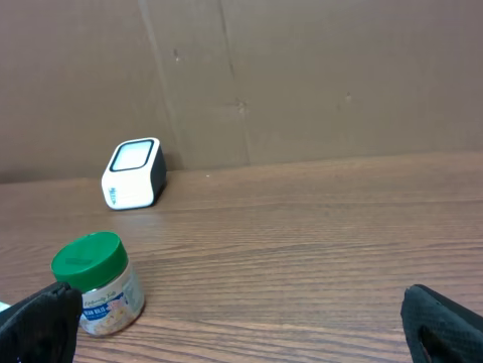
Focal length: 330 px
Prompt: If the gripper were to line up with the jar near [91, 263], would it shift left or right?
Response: I'm going with left.

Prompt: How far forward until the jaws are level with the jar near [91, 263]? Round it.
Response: That'd be 17 cm.

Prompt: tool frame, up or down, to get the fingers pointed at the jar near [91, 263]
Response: Shift down.

